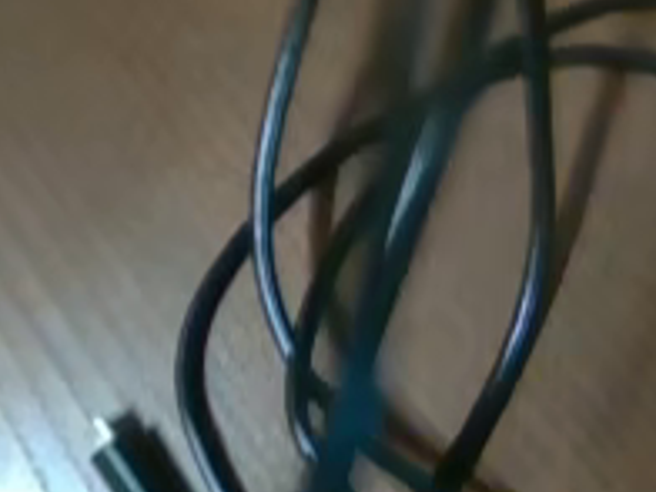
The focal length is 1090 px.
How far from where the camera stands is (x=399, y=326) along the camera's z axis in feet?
0.762

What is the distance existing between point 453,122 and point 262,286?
52mm

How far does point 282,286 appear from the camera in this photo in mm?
236

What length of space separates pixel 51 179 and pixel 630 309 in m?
0.124

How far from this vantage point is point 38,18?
25.2cm

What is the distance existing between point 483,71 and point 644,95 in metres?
0.031

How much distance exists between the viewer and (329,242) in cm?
23.7

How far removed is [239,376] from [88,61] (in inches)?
3.17

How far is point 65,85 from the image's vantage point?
24.9 centimetres

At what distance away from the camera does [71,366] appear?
23.7 centimetres

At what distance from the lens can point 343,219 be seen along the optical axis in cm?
23.7

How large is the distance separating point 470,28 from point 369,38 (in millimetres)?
20

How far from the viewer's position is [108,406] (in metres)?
0.235

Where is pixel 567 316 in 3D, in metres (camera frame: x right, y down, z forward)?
(0.045, 0.014, 0.230)

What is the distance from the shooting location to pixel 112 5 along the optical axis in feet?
0.822

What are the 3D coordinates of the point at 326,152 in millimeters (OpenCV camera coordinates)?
(-1, -20, 240)

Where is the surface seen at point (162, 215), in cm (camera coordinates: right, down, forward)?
(-3.7, -0.7, 24.1)

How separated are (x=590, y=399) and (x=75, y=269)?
11.0 cm
